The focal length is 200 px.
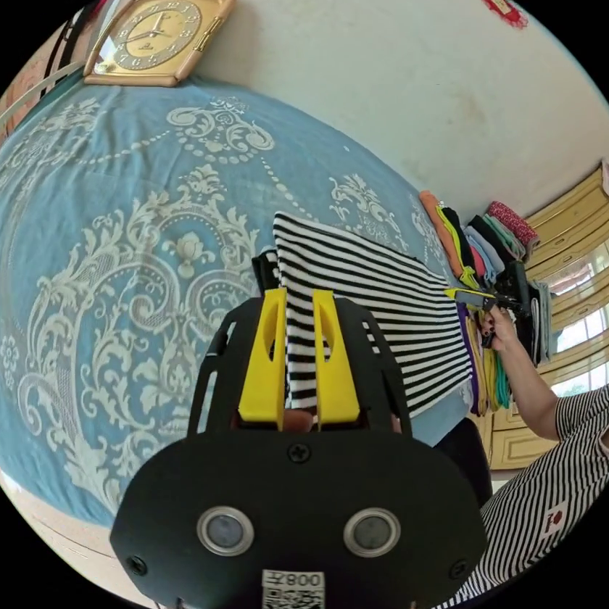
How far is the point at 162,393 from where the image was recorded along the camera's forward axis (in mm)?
187

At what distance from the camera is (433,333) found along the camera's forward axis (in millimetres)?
518

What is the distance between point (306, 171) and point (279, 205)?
180mm

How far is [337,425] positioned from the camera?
63 mm

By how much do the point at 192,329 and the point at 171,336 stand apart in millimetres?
28

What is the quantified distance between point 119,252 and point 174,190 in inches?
5.58

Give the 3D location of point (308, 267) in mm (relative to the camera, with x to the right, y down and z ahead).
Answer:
(7, -62, 340)

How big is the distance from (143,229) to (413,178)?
4.263 feet

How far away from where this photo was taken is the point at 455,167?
2.738 feet

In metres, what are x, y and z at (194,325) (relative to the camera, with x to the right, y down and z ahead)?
(-0.138, 0.027, 0.233)

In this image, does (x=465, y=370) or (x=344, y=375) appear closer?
(x=344, y=375)

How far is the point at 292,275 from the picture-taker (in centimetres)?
31.0

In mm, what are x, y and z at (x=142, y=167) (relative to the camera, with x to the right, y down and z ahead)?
(-286, -239, 238)

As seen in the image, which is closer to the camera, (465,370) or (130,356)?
(130,356)

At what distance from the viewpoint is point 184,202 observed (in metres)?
0.271

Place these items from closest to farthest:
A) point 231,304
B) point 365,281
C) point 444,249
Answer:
point 231,304
point 365,281
point 444,249

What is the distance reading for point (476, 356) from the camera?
0.622m

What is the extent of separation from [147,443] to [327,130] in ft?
3.293

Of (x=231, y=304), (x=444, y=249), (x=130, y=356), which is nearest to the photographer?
(x=130, y=356)

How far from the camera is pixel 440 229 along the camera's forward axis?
865 millimetres

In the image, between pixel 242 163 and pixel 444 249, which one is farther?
pixel 444 249

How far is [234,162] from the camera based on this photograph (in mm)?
351

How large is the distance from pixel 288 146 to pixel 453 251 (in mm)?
872
